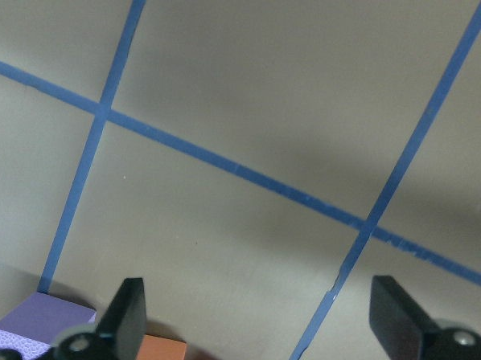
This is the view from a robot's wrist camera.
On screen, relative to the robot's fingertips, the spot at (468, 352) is lower.
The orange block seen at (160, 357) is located 205 mm from the end effector's fingertips.
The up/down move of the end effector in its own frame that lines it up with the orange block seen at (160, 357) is 135 mm down.
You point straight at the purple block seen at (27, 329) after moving 171 mm left and 94 mm down.
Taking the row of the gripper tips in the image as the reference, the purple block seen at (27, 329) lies below it.
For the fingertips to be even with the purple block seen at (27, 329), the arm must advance 111 mm.
